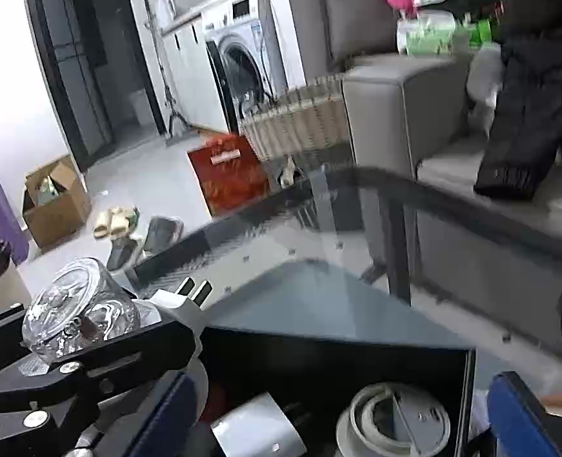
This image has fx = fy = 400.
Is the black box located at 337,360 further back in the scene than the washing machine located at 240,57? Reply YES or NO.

NO

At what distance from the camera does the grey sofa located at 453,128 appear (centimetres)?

Roughly 77.7 centimetres from the viewpoint.

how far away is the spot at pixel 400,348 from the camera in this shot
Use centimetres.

About 16.9 centimetres.

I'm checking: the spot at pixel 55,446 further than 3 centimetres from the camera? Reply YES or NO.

YES

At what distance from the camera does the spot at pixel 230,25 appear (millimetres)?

I'd estimate 1487 millimetres.

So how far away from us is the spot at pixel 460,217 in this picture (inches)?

Somewhere near 16.2 inches.

